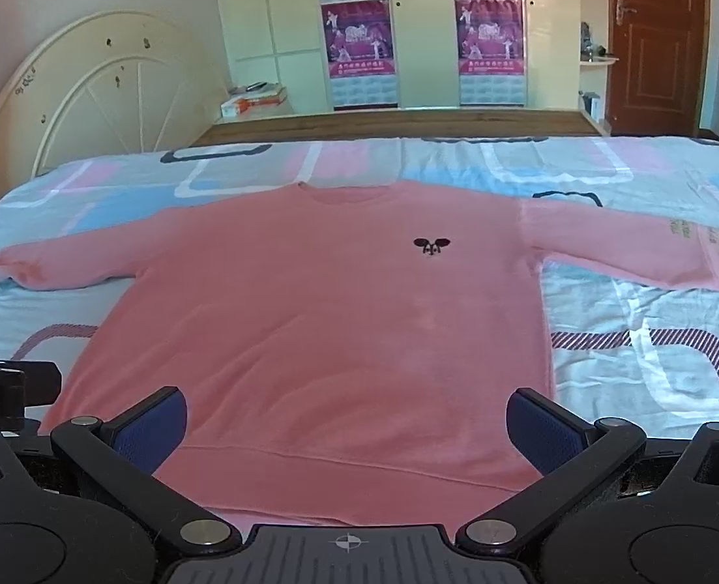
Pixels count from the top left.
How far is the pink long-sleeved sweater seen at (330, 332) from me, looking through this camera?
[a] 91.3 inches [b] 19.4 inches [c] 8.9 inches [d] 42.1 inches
[b]
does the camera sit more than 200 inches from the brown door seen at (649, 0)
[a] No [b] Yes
[a]
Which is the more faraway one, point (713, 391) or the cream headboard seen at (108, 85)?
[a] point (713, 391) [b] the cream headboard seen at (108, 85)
[b]
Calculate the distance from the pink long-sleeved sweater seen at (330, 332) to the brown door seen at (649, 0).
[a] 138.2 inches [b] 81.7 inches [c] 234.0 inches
[a]
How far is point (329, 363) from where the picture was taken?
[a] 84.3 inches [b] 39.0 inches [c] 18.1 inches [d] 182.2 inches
[c]
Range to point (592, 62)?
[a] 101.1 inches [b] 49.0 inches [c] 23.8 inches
[a]
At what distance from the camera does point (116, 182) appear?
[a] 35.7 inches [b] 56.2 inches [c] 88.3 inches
[a]
